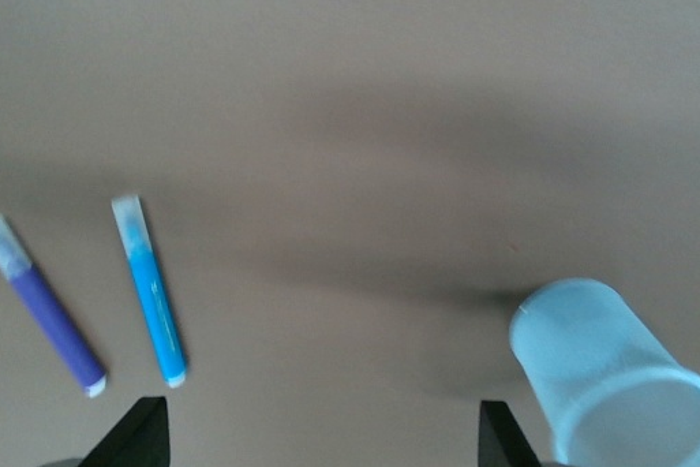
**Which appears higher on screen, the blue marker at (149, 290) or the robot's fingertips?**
The blue marker at (149, 290) is higher in the photo.

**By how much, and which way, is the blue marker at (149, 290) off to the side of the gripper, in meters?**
Roughly 0.12m to the left.

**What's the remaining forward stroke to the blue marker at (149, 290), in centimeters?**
Around 17cm forward.

